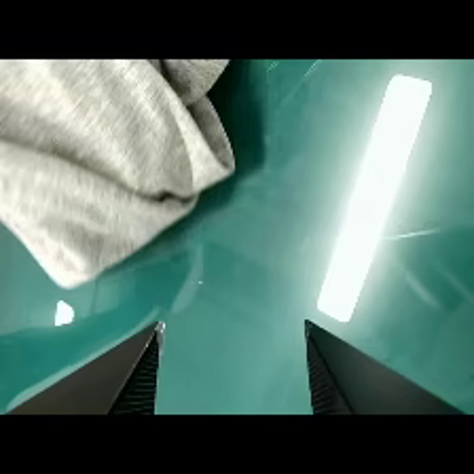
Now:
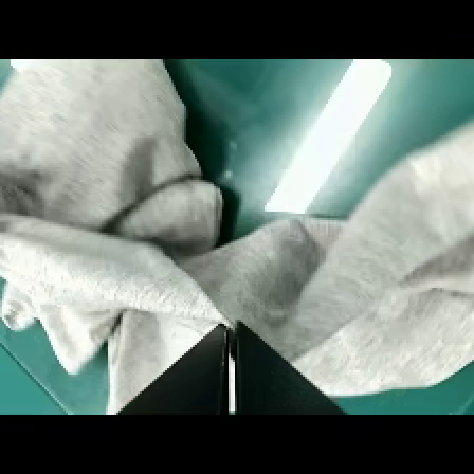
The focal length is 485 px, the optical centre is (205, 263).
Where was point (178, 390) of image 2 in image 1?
on the gripper
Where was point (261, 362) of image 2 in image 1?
on the gripper
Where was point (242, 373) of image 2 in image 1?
on the gripper
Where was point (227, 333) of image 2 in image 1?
on the gripper
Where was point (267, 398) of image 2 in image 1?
on the gripper
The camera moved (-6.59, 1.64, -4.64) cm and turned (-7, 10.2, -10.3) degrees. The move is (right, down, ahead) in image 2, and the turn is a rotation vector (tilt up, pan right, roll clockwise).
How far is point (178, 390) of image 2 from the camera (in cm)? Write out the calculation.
In image 1: it moves with the camera, so can't triangulate
Depth by eye ≈ 11.4 cm
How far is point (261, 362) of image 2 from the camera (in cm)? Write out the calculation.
In image 1: it moves with the camera, so can't triangulate
Depth by eye ≈ 12.9 cm
